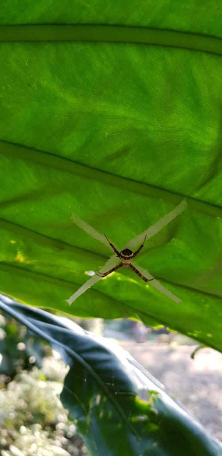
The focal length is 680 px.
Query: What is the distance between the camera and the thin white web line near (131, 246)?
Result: 304 mm
